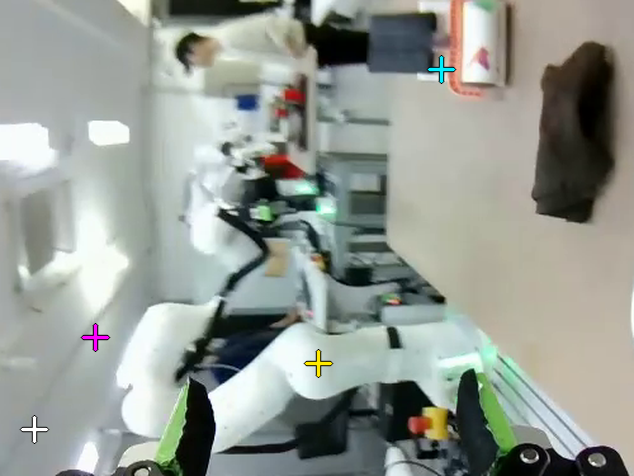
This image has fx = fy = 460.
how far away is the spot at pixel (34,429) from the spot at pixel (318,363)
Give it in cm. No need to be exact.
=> about 249cm
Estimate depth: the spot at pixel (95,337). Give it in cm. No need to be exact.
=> about 358cm
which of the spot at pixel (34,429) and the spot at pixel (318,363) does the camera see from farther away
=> the spot at pixel (34,429)
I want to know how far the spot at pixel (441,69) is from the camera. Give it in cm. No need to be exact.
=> about 56cm
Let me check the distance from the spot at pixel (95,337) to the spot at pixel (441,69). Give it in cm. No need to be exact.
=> about 380cm
